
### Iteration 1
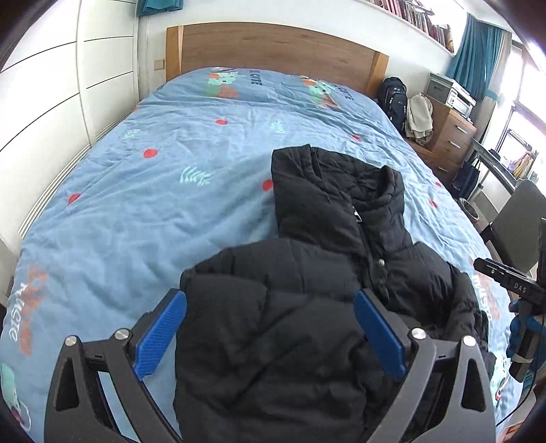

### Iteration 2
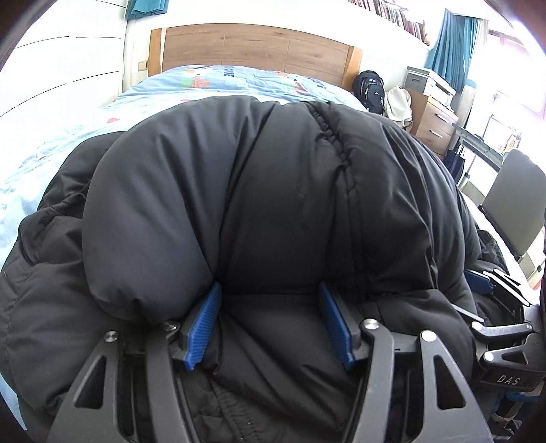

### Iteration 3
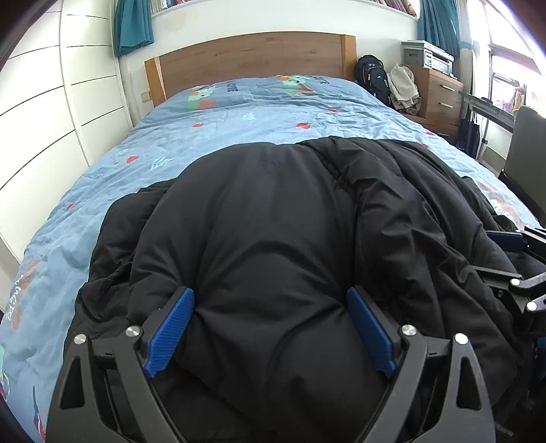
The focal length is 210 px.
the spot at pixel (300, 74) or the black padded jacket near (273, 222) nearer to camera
Looks like the black padded jacket near (273, 222).
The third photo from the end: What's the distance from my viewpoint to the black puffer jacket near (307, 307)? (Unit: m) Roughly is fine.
Estimated at 0.20 m.
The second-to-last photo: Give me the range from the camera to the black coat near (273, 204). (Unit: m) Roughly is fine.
The black coat near (273, 204) sits about 0.10 m away.
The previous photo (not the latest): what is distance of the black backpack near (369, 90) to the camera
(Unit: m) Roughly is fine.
Somewhere near 1.12 m.
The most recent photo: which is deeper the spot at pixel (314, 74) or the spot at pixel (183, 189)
It would be the spot at pixel (314, 74).
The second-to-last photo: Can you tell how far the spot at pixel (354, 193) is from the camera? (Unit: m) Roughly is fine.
The camera is 0.09 m from the spot at pixel (354, 193).
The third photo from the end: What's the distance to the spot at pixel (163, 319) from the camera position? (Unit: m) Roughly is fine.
Estimated at 0.08 m.
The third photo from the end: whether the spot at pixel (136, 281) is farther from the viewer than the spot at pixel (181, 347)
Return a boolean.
true
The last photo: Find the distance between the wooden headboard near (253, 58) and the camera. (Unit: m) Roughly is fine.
Its depth is about 1.07 m.
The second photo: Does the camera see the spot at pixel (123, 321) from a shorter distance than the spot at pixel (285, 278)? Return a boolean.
true
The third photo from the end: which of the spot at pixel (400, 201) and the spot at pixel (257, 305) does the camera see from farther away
The spot at pixel (400, 201), I'd say.
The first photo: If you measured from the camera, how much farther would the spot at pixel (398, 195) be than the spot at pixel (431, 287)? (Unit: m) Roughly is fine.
0.10 m.
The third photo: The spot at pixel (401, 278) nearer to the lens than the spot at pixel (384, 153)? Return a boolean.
true
